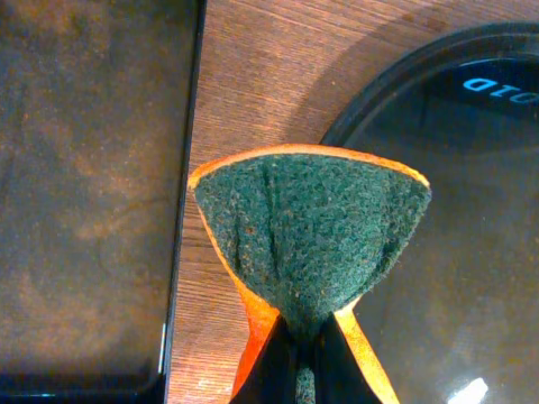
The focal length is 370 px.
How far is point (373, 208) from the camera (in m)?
0.09
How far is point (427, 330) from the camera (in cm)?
26.3
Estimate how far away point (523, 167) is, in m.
0.28
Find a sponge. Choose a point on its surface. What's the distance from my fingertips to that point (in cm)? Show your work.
Where the fingertips would meet: at (306, 331), depth ≈ 9.5 cm
Sponge: at (312, 209), depth ≈ 8.4 cm
Forward = object depth − fingertip depth = 8.4 − 9.5 = -1.1 cm
Right of the fingertips ≈ 0.2 cm
Down from the fingertips ≈ -3.2 cm
Distance = √(forward² + right² + down²) = √((-1.1)² + 0.2² + (-3.2)²) = 3.4 cm
